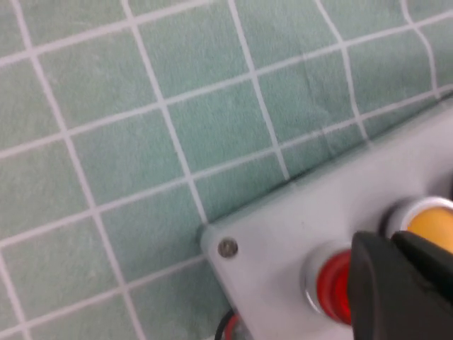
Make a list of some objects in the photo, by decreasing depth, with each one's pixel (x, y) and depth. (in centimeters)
- yellow push button: [434, 224]; 14.4 cm
- red push button: [332, 280]; 13.4 cm

